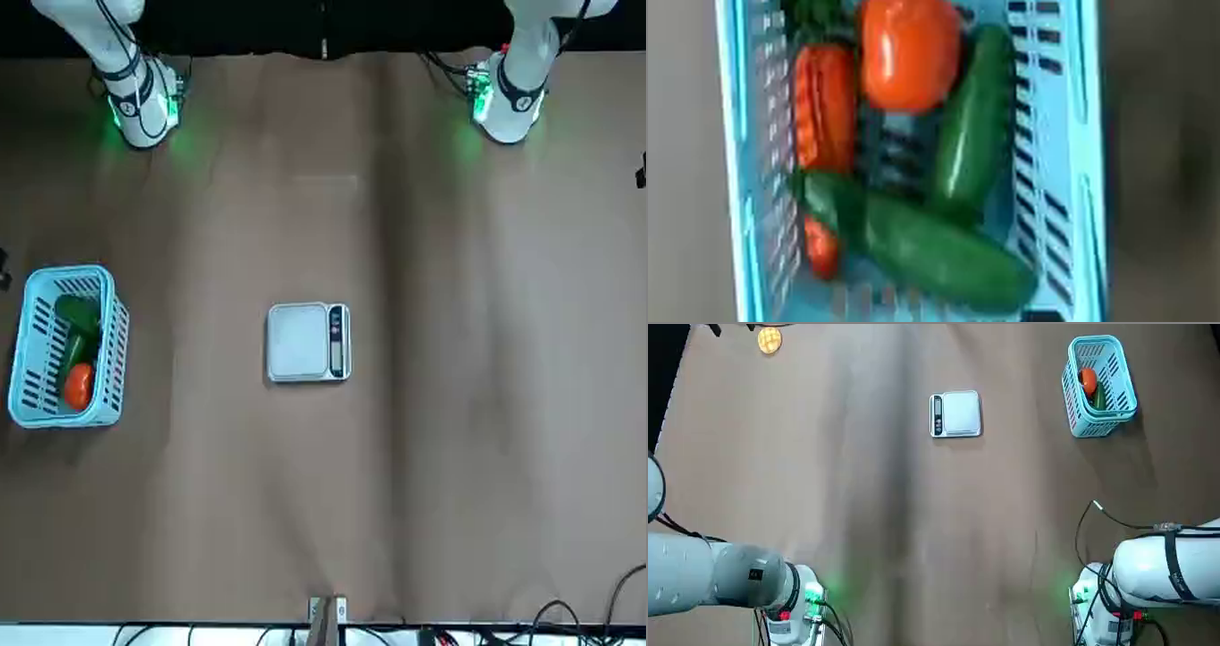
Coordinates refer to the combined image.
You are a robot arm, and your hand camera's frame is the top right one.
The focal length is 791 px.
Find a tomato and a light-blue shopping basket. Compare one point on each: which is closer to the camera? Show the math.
Tomato: at (905, 43), depth: about 48.5 cm
Light-blue shopping basket: at (1066, 63), depth: about 43.3 cm
Depths: 43.3 < 48.5
Closer: light-blue shopping basket
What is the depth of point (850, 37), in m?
0.563
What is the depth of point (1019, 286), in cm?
48.9
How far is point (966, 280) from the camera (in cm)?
48.7
